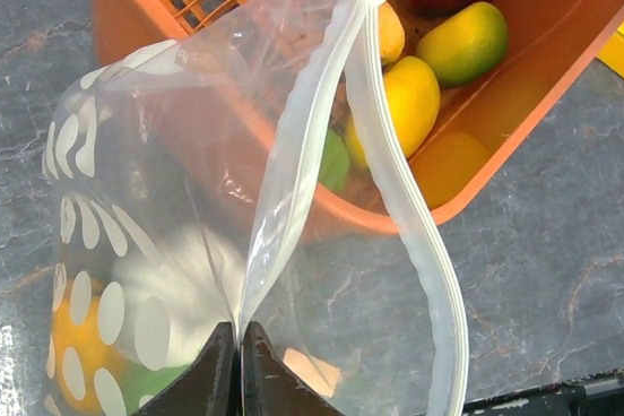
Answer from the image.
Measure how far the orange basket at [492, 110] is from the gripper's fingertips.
28.9 centimeters
